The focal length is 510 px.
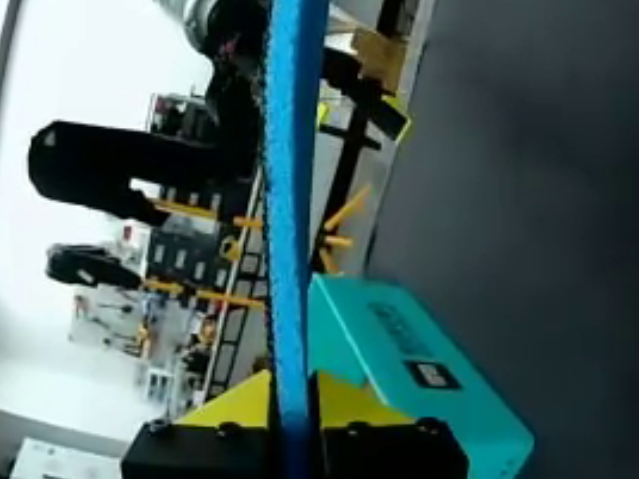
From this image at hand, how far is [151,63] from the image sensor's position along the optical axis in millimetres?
2885

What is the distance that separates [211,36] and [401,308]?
46.9 cm

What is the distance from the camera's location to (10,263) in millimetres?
3131

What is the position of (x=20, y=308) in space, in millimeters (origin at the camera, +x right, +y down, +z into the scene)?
(-2198, 570, 3251)

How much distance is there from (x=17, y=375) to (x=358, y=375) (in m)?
3.380

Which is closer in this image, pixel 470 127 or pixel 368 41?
pixel 470 127

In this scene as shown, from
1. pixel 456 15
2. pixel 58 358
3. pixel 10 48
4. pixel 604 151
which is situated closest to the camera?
pixel 604 151

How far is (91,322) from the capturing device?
3.388 meters

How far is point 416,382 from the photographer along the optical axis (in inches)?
20.59

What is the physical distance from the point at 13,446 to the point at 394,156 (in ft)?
11.316

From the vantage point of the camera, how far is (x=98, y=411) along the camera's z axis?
3215 millimetres

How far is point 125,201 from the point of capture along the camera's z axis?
1995mm

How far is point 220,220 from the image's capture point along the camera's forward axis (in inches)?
101.94

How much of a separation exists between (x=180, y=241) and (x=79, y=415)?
1.523m

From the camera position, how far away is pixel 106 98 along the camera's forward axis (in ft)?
9.507

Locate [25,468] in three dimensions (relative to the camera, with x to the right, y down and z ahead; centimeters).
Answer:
(-181.9, 151.5, 256.5)

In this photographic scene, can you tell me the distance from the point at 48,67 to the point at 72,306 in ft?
5.515

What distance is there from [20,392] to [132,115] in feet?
7.004

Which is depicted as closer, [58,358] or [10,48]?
[10,48]

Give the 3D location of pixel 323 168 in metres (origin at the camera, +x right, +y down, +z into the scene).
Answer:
(0.025, -0.484, 3.400)

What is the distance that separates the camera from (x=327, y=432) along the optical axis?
8.9 centimetres

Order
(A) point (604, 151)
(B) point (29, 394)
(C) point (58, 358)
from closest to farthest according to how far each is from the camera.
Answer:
(A) point (604, 151) < (B) point (29, 394) < (C) point (58, 358)

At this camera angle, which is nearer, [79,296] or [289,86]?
[289,86]
